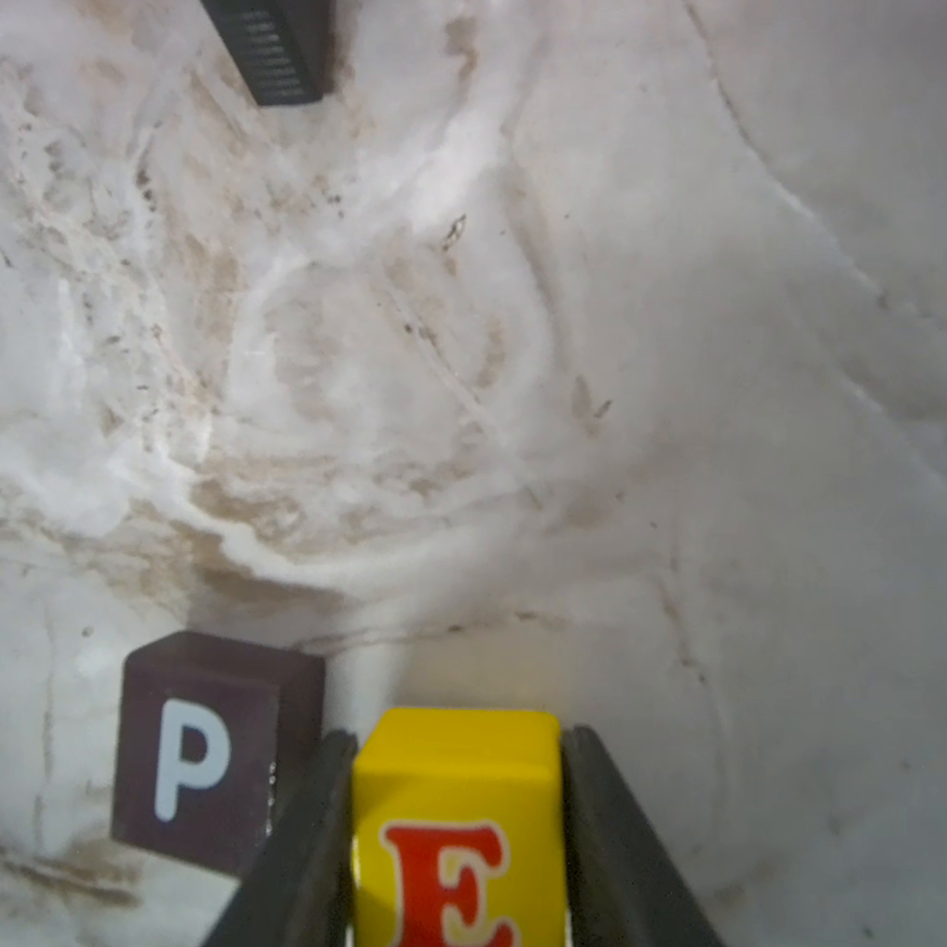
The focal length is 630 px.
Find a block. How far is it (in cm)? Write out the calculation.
Pixel: (459, 870)
Endpoints: (353, 839), (563, 839)
Size in the image = 563 - 353 = 210 px
Real size: about 2.5 cm
Distance = focal length * real size / size in the image = 630 * 2.5 / 210 = 7.5 cm
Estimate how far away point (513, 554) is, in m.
0.103
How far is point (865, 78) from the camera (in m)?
0.092
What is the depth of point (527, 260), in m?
0.104
